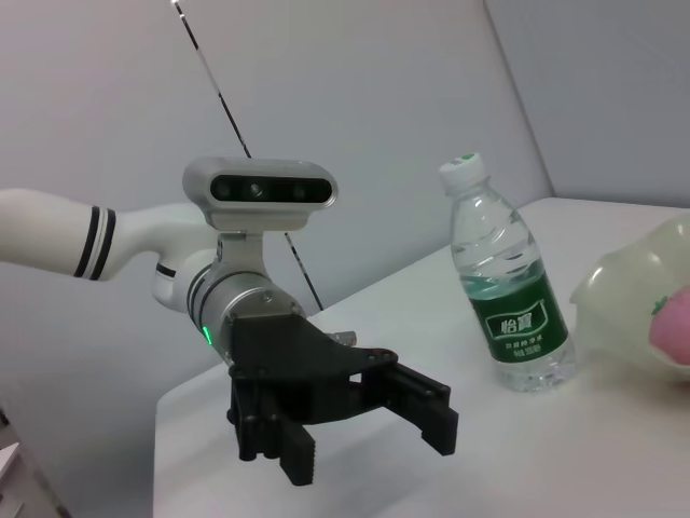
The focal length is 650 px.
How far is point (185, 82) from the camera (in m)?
0.80
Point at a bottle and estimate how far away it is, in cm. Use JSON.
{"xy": [497, 258], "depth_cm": 45.7}
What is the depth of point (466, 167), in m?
0.45
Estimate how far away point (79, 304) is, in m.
0.80
